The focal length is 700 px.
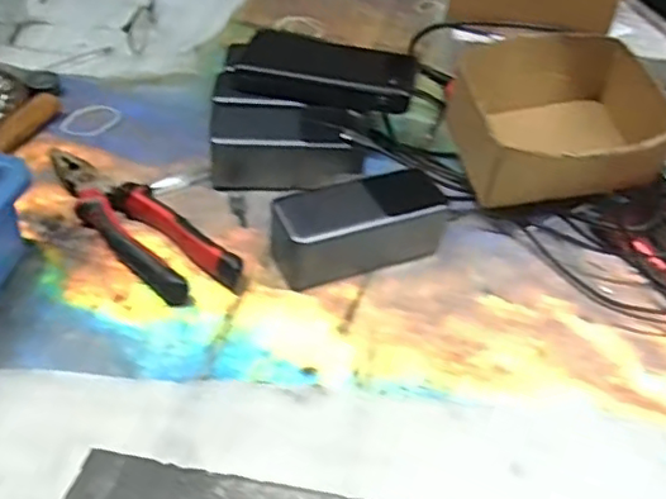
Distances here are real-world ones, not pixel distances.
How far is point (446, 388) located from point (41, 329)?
0.272 metres

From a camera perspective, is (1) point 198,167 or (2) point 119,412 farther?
(1) point 198,167

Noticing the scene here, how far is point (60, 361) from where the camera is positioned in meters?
0.451

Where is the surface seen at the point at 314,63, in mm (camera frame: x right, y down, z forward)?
(-16, -164, 623)

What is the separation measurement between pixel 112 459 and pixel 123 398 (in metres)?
0.096

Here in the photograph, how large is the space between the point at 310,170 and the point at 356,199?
3.85 inches

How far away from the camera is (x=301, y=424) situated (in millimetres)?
434

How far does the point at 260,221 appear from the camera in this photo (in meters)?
0.566

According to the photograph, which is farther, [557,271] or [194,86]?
[194,86]

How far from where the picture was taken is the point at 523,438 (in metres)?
0.441

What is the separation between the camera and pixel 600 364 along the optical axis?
1.594 ft

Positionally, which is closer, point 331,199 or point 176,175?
point 331,199

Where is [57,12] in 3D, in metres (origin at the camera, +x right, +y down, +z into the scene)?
(-0.308, -0.266, 0.789)

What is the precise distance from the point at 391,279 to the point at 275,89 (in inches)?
8.00

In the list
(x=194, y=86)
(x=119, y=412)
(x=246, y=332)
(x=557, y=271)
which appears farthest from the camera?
(x=194, y=86)

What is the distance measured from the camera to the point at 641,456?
1.432 ft

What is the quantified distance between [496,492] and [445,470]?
0.032 meters

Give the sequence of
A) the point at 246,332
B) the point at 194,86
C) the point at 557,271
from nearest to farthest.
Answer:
the point at 246,332
the point at 557,271
the point at 194,86

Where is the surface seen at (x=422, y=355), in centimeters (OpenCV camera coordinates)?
(6.1, 7.2, 48.1)

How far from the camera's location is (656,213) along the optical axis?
21.88 inches

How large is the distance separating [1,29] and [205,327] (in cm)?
43.7

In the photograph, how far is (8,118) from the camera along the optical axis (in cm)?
60.7

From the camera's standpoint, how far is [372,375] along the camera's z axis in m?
0.463
